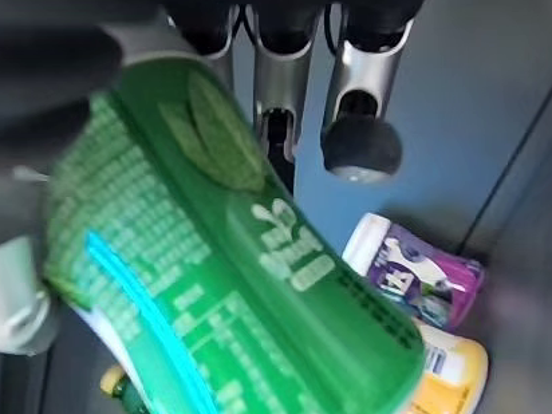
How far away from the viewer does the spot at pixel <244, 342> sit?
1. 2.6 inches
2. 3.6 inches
1
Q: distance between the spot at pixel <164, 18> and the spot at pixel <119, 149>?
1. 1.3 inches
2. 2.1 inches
1
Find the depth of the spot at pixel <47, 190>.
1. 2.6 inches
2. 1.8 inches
1
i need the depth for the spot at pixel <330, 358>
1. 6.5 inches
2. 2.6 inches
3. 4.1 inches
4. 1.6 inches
2
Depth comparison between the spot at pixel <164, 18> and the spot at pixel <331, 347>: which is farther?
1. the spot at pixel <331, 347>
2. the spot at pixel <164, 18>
2
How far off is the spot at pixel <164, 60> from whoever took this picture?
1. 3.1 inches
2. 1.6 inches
1
